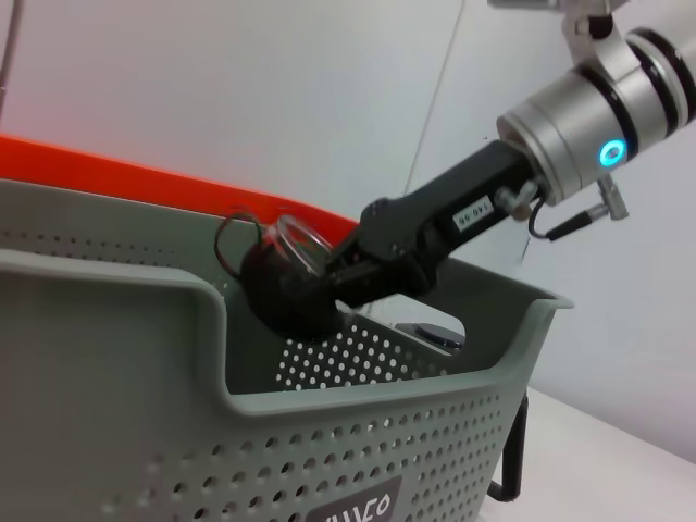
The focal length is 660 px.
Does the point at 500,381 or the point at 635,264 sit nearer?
the point at 500,381

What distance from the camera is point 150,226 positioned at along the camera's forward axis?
1.446 feet

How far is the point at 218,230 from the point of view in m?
0.480

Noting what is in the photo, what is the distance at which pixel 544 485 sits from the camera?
617 mm

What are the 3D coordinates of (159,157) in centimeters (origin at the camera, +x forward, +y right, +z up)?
(45.2, -12.3, 7.4)

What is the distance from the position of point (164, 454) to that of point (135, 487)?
11mm

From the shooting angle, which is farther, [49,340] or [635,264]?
[635,264]

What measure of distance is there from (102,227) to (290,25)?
0.682ft

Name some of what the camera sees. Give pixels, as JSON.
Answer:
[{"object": "glass teacup", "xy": [285, 262]}]

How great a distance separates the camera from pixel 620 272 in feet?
3.053

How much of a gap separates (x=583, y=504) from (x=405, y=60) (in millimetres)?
435

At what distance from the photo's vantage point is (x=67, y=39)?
0.383 m

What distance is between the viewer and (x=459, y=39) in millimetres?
670

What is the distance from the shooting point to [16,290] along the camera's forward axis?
0.136 metres

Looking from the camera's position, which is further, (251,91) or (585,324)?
(585,324)

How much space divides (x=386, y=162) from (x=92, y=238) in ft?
1.032

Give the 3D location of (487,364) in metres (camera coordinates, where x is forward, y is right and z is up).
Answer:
(0.418, 0.093, -0.063)

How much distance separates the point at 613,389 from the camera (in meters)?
0.933
